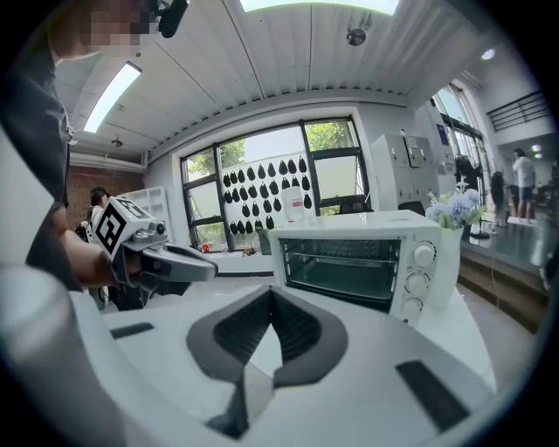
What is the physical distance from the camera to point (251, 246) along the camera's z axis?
2.264 metres

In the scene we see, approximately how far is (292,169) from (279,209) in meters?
0.716

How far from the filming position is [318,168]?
6.941 feet

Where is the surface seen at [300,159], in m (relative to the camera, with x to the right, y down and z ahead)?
(0.470, -1.097, 2.119)

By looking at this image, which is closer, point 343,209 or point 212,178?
point 343,209

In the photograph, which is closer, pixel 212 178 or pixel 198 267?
pixel 198 267

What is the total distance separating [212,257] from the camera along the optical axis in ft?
7.521

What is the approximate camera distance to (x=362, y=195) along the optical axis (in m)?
2.026

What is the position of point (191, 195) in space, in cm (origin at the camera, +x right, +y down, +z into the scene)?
(-176.3, -58.4, 255.9)

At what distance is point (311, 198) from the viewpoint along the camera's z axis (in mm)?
2157

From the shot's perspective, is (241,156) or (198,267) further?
(241,156)

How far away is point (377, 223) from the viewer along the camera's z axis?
248mm

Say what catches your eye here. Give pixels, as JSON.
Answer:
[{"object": "oven", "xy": [349, 259]}]

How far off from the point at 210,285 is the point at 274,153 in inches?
101.91

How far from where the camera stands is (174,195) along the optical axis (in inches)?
88.86

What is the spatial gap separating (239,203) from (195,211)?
107.0cm

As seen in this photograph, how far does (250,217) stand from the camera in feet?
7.900

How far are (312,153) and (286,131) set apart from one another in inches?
25.41
